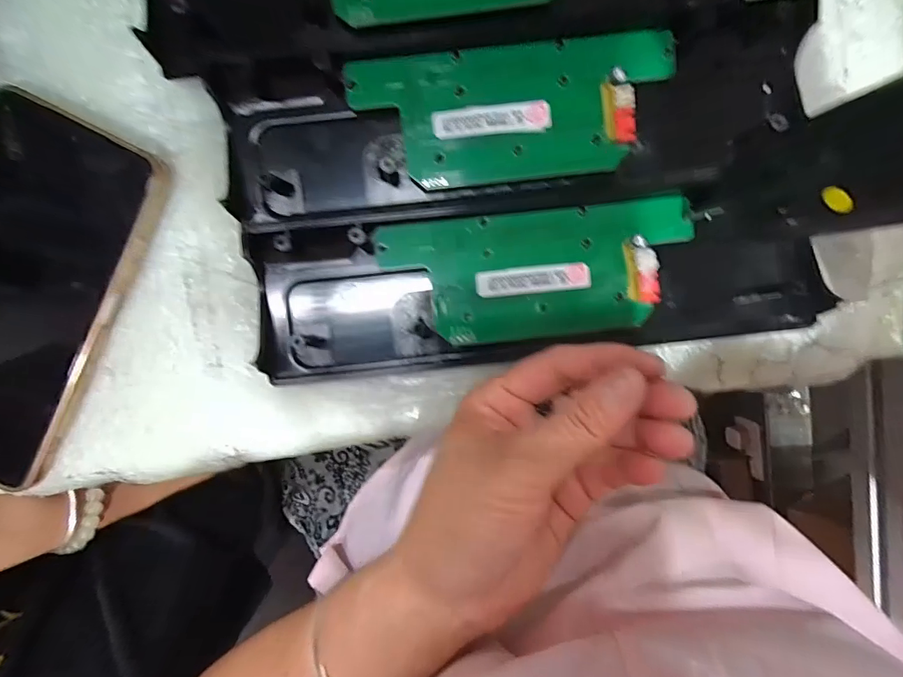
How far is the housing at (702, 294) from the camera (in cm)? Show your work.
Opposite edges: (261, 309), (814, 254)
True size ≈ 24.7 cm
Size in the image = √((814 - 261)² + (309 - 254)²) = 556 px
Focal length ≈ 460 px
Depth = focal length · true size / size in the image = 460 · 24.7 / 556 = 20.4 cm
